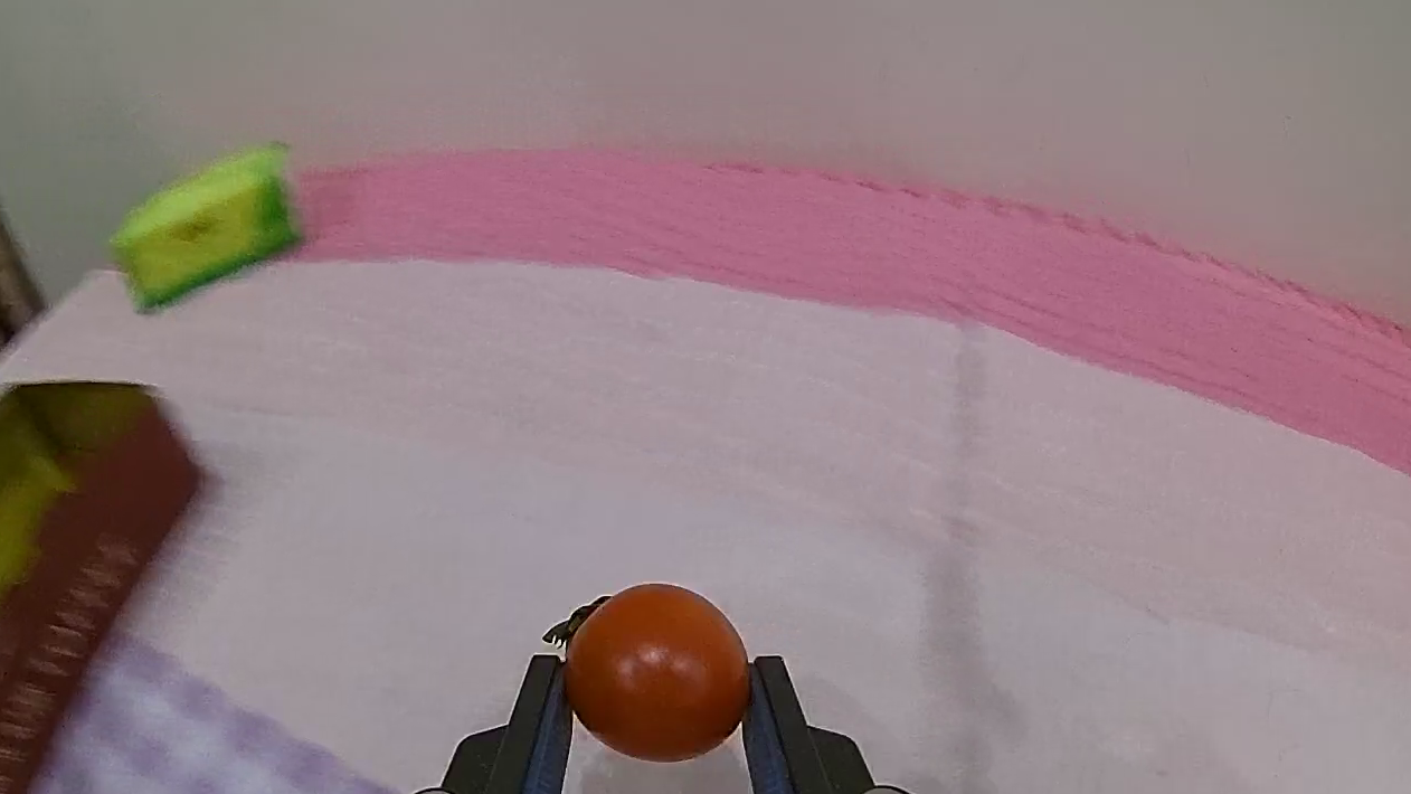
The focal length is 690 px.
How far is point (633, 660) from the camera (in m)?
0.107
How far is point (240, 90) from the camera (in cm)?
45.5
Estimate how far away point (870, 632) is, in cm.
18.0
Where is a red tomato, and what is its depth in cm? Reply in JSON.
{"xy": [655, 665], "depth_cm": 10.7}
